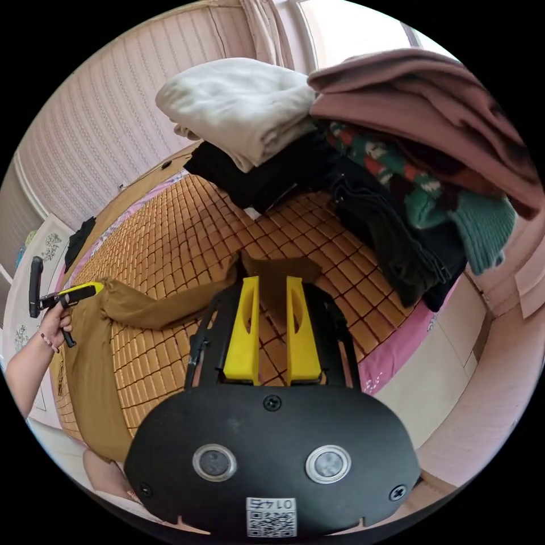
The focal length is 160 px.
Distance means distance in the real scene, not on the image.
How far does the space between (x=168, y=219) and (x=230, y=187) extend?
0.273 meters

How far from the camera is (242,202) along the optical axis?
0.276 metres

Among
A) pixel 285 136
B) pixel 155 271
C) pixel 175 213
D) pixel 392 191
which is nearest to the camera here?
pixel 392 191

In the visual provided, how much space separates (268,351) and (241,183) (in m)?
0.274

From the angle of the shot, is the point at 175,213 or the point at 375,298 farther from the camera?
the point at 175,213

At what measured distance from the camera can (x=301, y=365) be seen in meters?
0.060

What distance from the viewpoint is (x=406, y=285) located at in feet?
0.531

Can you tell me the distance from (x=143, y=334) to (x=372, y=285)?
39.2 cm

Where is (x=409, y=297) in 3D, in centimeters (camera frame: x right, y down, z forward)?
(17.4, 2.7, 15.9)

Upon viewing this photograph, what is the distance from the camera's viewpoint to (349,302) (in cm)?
19.4

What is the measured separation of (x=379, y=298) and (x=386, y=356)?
0.078m

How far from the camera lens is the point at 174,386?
0.173 m

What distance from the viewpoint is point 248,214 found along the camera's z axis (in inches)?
11.96

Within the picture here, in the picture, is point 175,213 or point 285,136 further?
point 175,213

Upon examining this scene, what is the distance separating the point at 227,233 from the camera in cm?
30.1

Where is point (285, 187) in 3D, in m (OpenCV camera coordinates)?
(0.021, -0.166, 0.271)

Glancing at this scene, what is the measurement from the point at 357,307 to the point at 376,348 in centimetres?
5.8

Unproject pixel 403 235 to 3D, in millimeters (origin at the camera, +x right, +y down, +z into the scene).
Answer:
(172, -53, 164)

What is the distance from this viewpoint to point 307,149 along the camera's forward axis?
9.17 inches

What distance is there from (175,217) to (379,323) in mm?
529

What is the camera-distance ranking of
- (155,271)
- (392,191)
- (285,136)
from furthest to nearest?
1. (155,271)
2. (285,136)
3. (392,191)

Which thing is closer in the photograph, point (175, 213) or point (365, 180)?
point (365, 180)

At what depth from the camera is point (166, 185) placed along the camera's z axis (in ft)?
1.949
